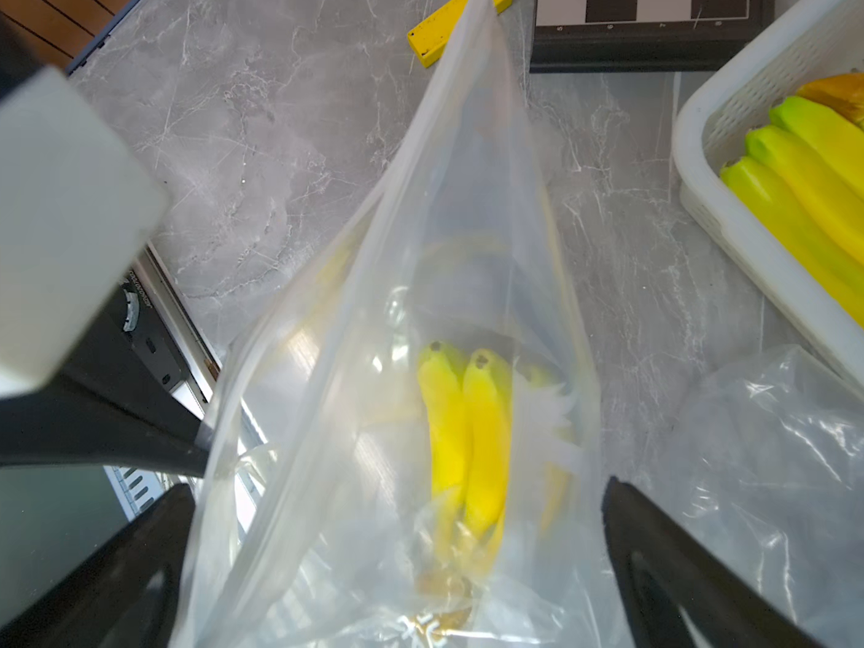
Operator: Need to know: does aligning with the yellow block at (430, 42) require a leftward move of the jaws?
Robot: No.
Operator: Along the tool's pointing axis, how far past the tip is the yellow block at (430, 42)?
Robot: It's 34.7 cm.
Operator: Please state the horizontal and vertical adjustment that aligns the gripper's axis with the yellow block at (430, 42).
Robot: It's 2.3 cm right and 9.4 cm up.
